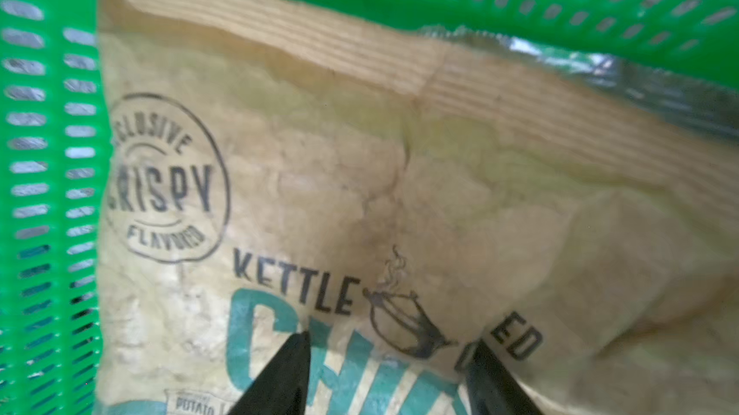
* **TCP to the green basket at pixel 51,128 along tool axis:** 0.020 m.
* **the green basket at pixel 51,128 L-R distance from jaws:** 0.101 m left.
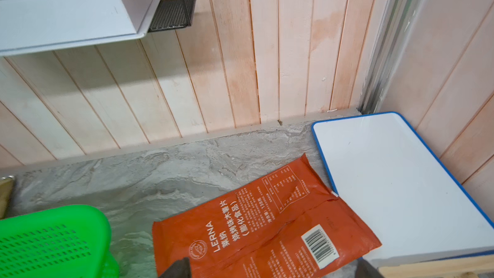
* **TCP to the orange-red bag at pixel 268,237 along tool axis:** 0.167 m.
* **the green basket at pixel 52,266 L-R distance from jaws:** 0.304 m left.
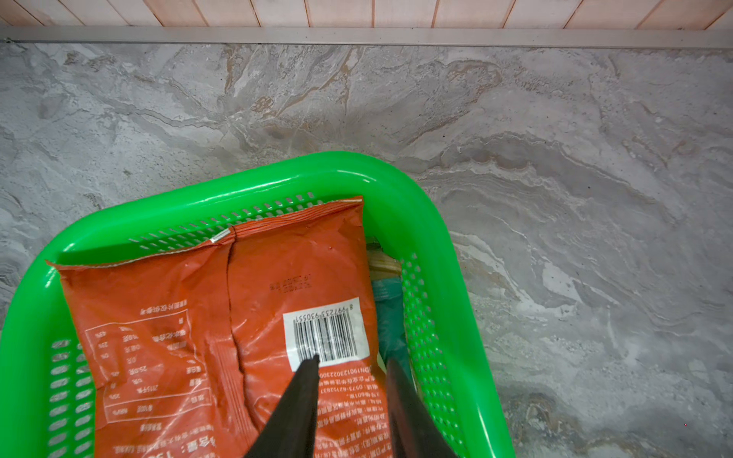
* **TCP to the green basket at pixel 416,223 along tool axis:** 0.072 m.
* **the green basket L-R distance from jaws:** 0.036 m right.
